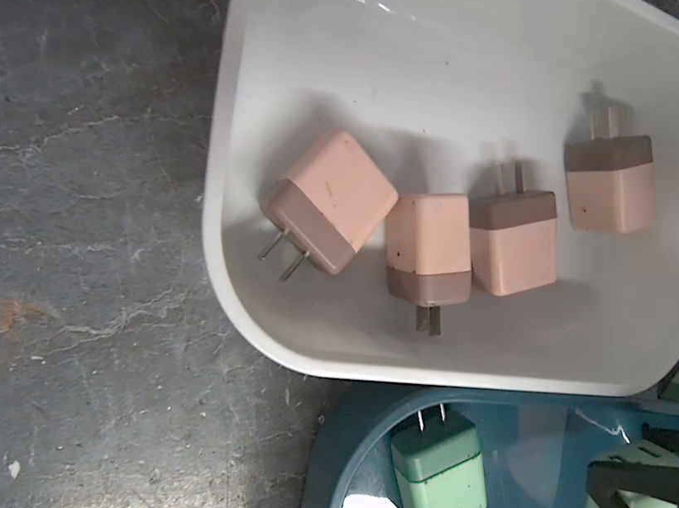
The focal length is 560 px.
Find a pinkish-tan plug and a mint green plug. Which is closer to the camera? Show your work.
Pinkish-tan plug: pixel (427, 224), depth ~ 24.2 cm
Mint green plug: pixel (437, 465), depth ~ 27.2 cm
Depths: 24.2 < 27.2
Closer to the camera: pinkish-tan plug
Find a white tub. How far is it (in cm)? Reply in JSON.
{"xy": [410, 27], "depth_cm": 26.0}
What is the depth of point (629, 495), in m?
0.27
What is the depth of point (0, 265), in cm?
20.9
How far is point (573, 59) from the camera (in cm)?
29.2
